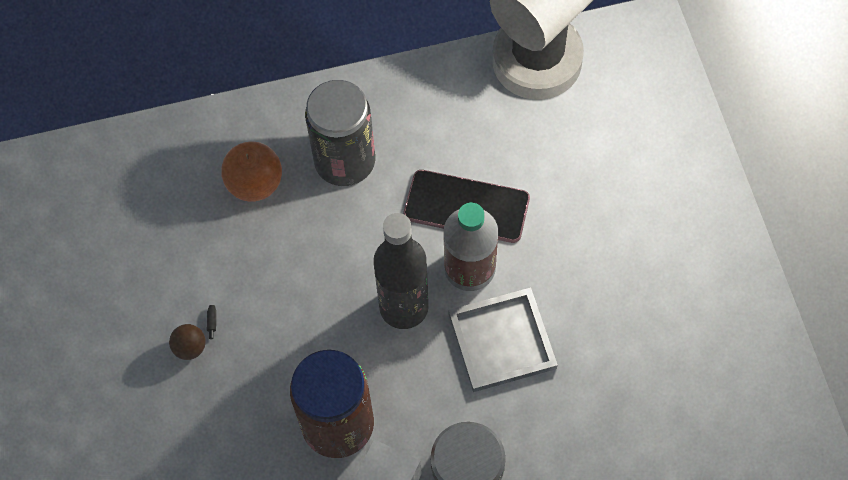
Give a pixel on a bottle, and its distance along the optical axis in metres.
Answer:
(470, 247), 1.601 metres

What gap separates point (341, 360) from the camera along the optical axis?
1513mm

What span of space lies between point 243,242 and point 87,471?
0.334m

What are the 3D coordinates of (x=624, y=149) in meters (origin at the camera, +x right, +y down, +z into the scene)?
(0.256, -0.115, 1.780)

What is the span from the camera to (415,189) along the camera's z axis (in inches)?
69.01

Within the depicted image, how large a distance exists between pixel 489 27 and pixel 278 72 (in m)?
0.400

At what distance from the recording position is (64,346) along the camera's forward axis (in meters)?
1.683

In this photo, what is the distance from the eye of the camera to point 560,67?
70.54 inches

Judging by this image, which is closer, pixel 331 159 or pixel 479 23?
pixel 331 159

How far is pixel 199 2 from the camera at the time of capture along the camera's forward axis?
2630 millimetres

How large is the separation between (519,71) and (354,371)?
19.59 inches

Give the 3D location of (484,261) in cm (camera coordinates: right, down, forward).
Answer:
(7.1, 2.5, 163.1)

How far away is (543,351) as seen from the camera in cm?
166.6

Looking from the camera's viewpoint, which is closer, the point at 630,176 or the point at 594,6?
the point at 630,176

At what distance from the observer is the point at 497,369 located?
1.658 meters

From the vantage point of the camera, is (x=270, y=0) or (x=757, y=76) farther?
(x=270, y=0)

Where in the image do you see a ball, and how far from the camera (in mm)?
[187, 341], 1639 mm

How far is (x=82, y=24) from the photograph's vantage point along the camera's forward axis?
261.4 cm

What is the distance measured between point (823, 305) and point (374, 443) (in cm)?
53.6
